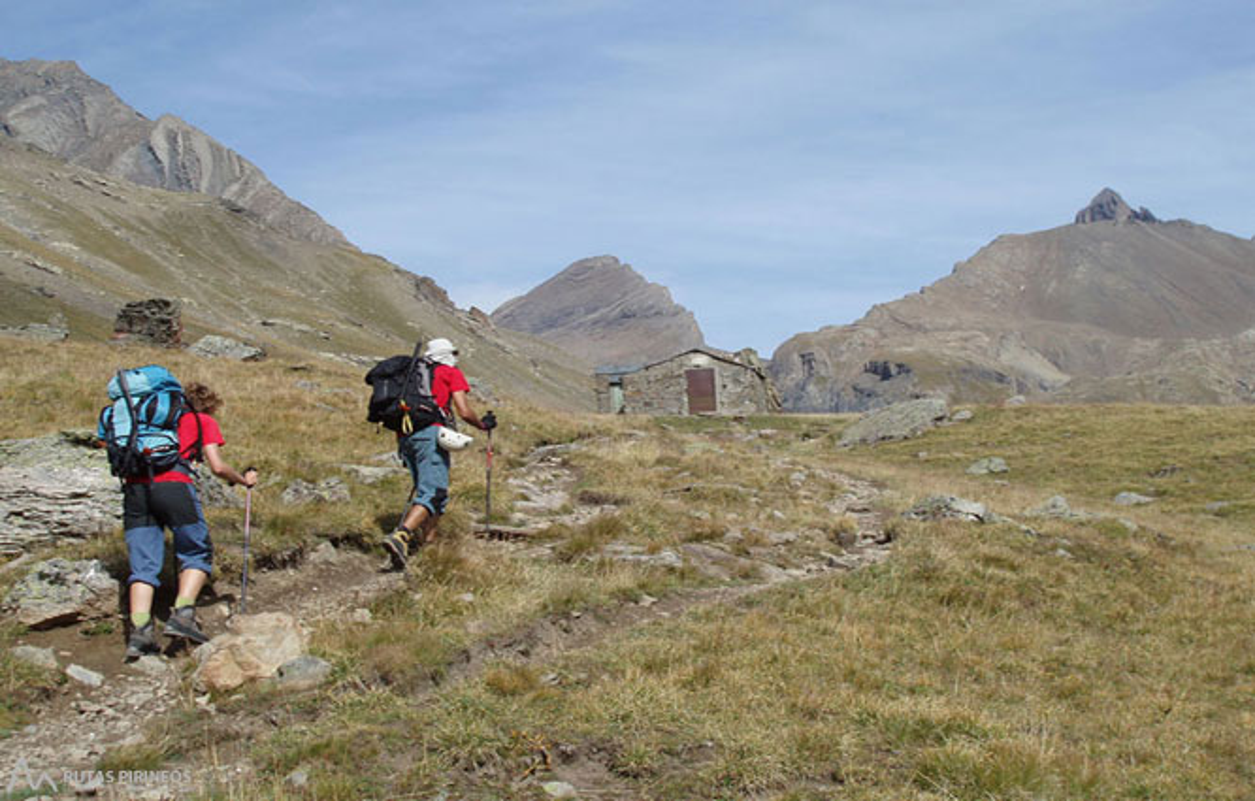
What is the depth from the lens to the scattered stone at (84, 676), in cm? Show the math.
Opposite edges: (64, 669), (103, 683)
Physical span across the line of sight ≈ 30.5 cm
Apparent span = sqrt((103 - 64)^2 + (683 - 669)^2) = 41 px
Focal length ≈ 850 px
Depth = focal length * physical span / apparent span = 850 * 30.5 / 41 = 632.3 cm
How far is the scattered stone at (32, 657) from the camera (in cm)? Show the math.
Opposite edges: (10, 652), (58, 660)
Physical span across the line of sight ≈ 36.1 cm
Apparent span = sqrt((58 - 10)^2 + (660 - 652)^2) = 49 px
Depth = focal length * physical span / apparent span = 850 * 36.1 / 49 = 626.2 cm
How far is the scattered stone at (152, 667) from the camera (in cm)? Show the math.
Opposite edges: (128, 664), (171, 664)
Physical span across the line of sight ≈ 33.4 cm
Apparent span = 171 - 128 = 43 px
Depth = focal length * physical span / apparent span = 850 * 33.4 / 43 = 660.2 cm
